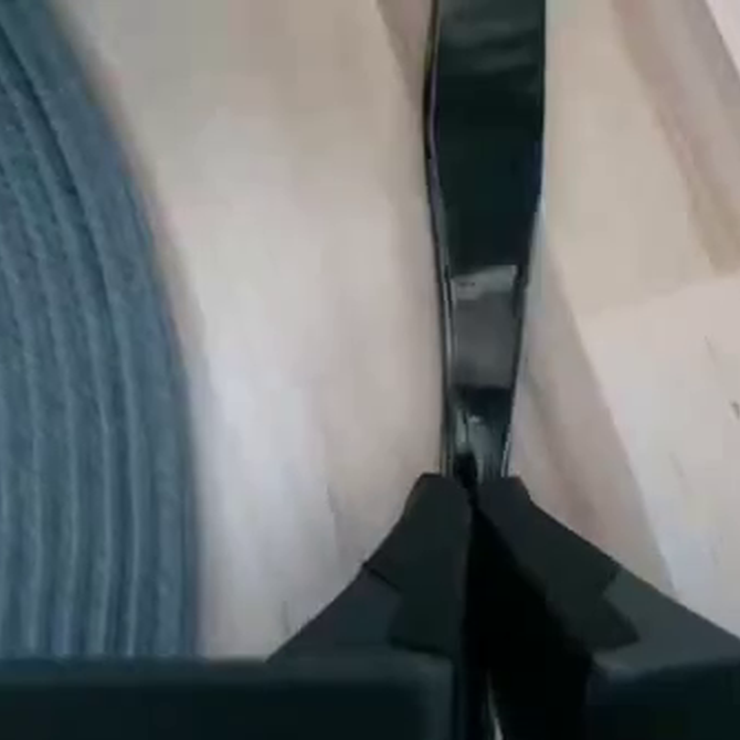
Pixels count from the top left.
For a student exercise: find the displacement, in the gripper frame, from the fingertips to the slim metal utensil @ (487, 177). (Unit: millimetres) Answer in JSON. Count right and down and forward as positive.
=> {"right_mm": 3, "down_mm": -49, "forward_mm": 22}
